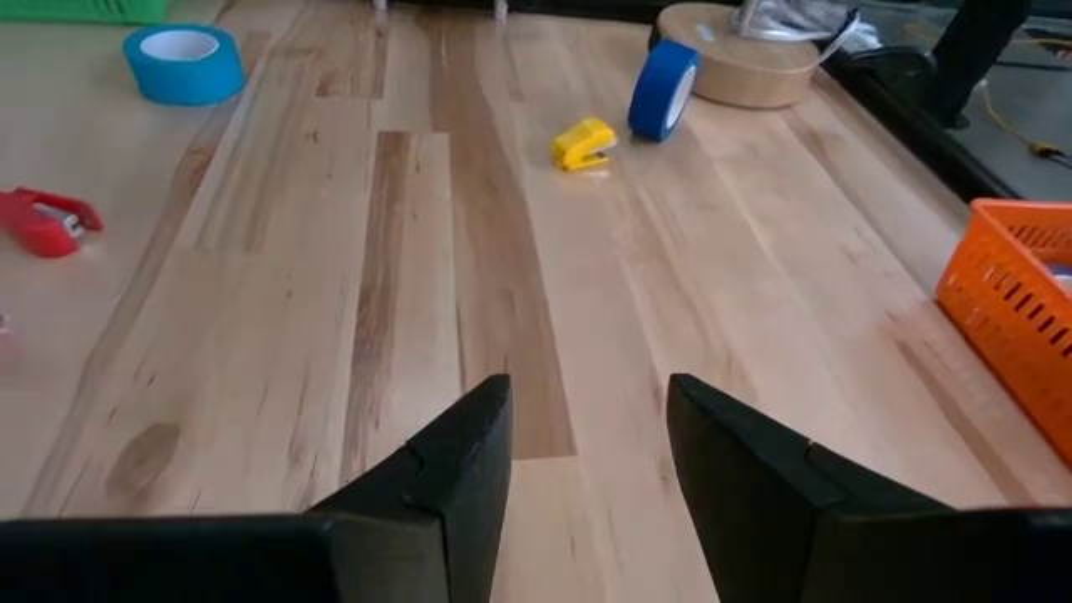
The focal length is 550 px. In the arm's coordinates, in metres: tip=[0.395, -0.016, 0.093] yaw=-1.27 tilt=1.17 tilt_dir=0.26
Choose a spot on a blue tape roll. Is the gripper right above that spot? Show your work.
Blue tape roll: pixel (185, 59)
Where the gripper would land: (547, 578)
Offset right in the picture: about -0.245 m
Offset up in the picture: about 0.296 m
Picture right, in the arm's axes = (cos(yaw), sin(yaw)) = (cos(-1.27), sin(-1.27)) = (0.296, -0.955)
Picture up, in the arm's axes = (-sin(yaw), cos(yaw)) = (0.955, 0.296)
Move = offset right * picture right + offset up * picture up = -0.245 * (0.296, -0.955) + 0.296 * (0.955, 0.296) = (0.210, 0.322) m
New position = tip + move = (0.395, -0.016) + (0.210, 0.322) = (0.605, 0.306) m
Distance to move = sqrt(0.210^2 + 0.322^2) = 0.384 m
Lined up (within 0.02 m)? 0.384 >= 0.02, so no
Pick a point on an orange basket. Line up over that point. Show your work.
Orange basket: pixel (1002, 298)
Where the gripper would land: (547, 578)
Offset right in the picture: about 0.222 m
Offset up in the picture: about 0.129 m
Picture right, in the arm's axes = (cos(yaw), sin(yaw)) = (cos(-1.27), sin(-1.27)) = (0.296, -0.955)
Picture up, in the arm's axes = (-sin(yaw), cos(yaw)) = (0.955, 0.296)
Move = offset right * picture right + offset up * picture up = 0.222 * (0.296, -0.955) + 0.129 * (0.955, 0.296) = (0.189, -0.174) m
New position = tip + move = (0.395, -0.016) + (0.189, -0.174) = (0.584, -0.190) m
Distance to move = sqrt(0.189^2 + (-0.174)^2) = 0.257 m
Lined up already (within 0.02 m)? 0.257 >= 0.02, so no
